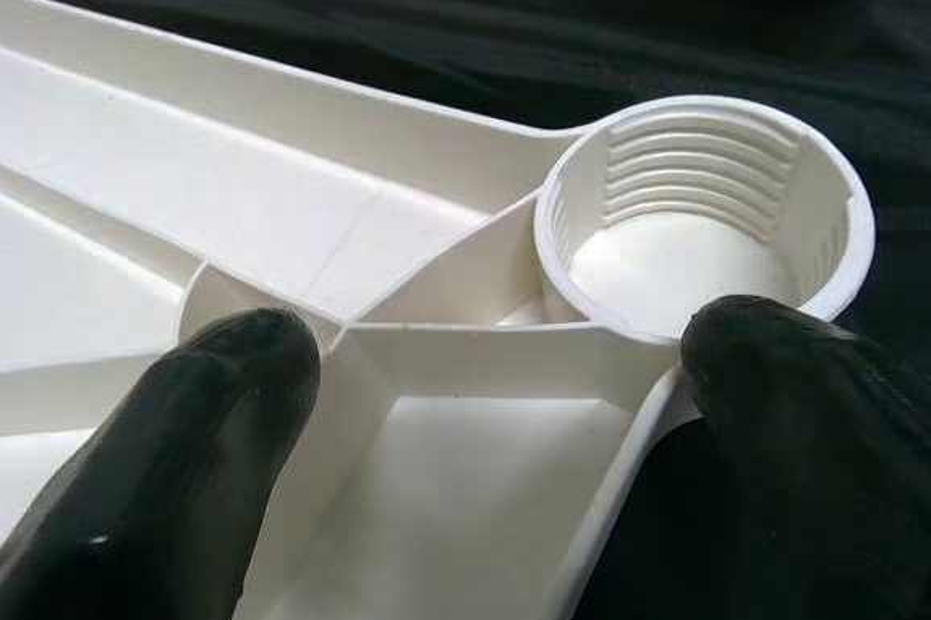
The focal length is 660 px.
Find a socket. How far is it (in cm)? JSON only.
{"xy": [698, 242], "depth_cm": 13.8}
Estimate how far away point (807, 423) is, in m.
0.07
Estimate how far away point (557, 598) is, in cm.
10.1
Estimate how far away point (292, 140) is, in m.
0.20
